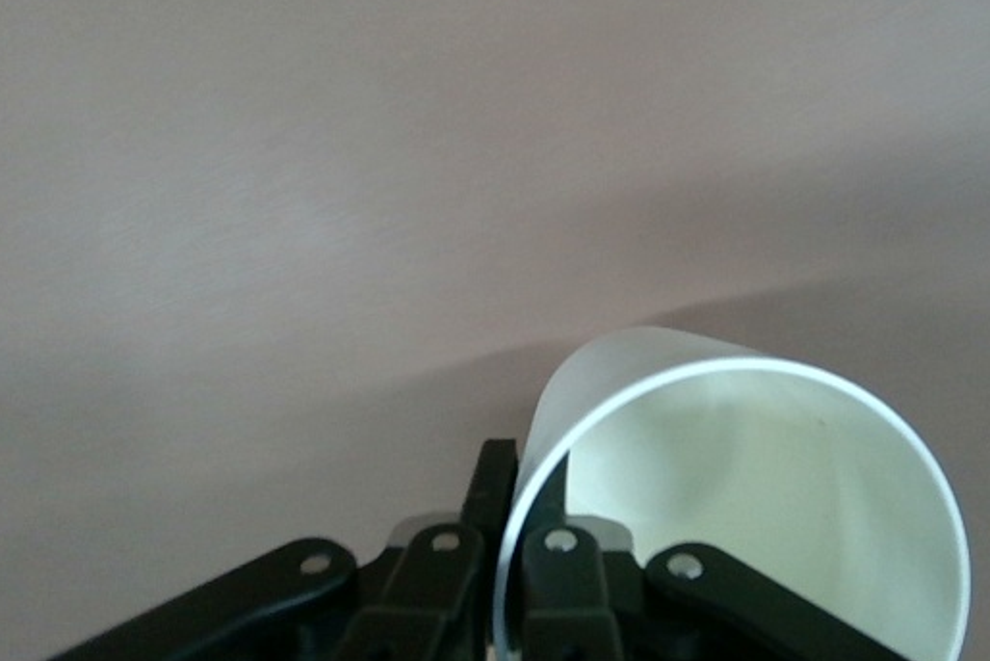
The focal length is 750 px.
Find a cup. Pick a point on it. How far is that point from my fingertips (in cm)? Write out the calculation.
Where the fingertips would meet: at (521, 512), depth ≈ 16.4 cm
Cup: at (692, 438), depth ≈ 20.2 cm
Forward = object depth − fingertip depth = 20.2 − 16.4 = 3.8 cm
Right of the fingertips ≈ 4.4 cm
Down from the fingertips ≈ -0.6 cm
Straight-line distance = √(forward² + right² + down²) = √(3.8² + 4.4² + (-0.6)²) = 5.8 cm
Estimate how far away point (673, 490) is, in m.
0.202
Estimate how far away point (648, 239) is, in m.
0.234
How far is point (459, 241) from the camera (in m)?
0.233
